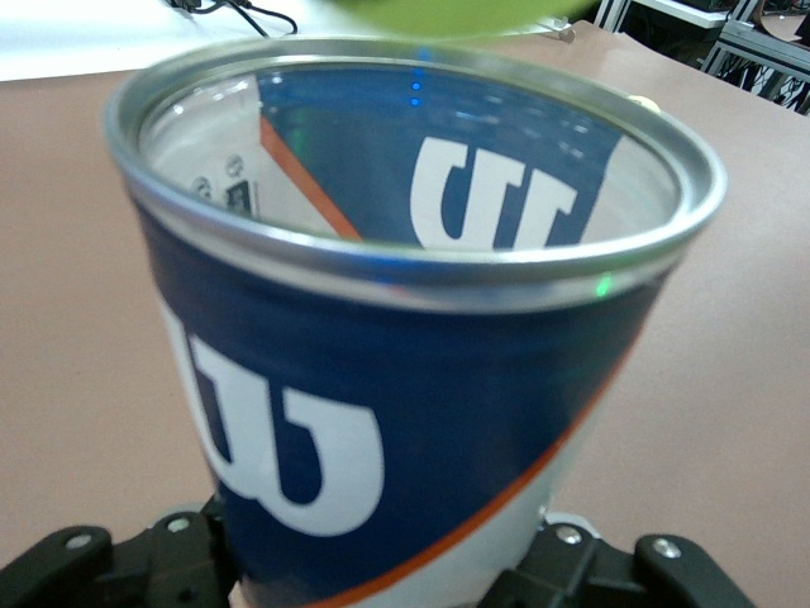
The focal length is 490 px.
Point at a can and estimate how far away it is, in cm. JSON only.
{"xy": [380, 380], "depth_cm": 6.6}
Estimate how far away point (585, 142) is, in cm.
11.6
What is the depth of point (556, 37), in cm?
89.7
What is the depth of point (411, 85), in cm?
12.7
